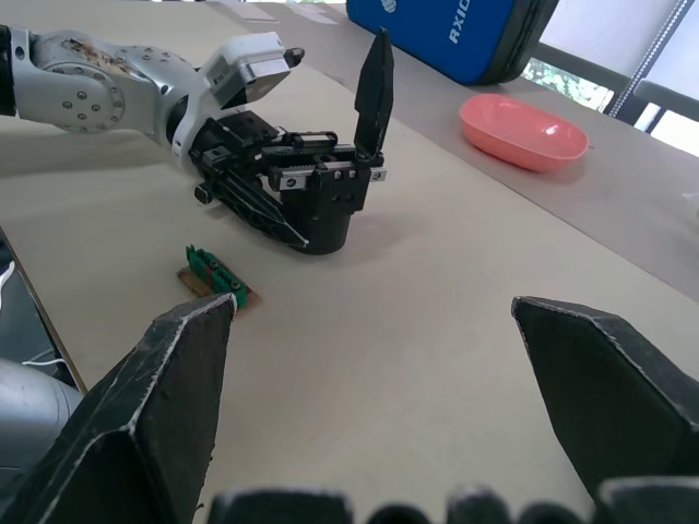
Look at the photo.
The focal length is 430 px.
Query: what depth is pixel column 215, row 241 at
(A) 0.284 metres (B) 0.429 metres
Result: (A)
Query: I want to know how far pixel column 400, row 457 is from the camera.
(A) 0.199 metres (B) 0.337 metres
Result: (A)
Query: Range to pixel column 339, row 376?
(A) 0.226 metres (B) 0.159 metres (C) 0.322 metres (D) 0.112 metres
Result: (A)
Query: Estimate the camera's range to pixel column 601, row 36.
(A) 1.580 metres (B) 0.430 metres (C) 0.824 metres (D) 0.224 metres
Result: (C)
Query: How far does the camera sit from pixel column 435, row 287?
(A) 0.523 metres (B) 0.294 metres
Result: (B)
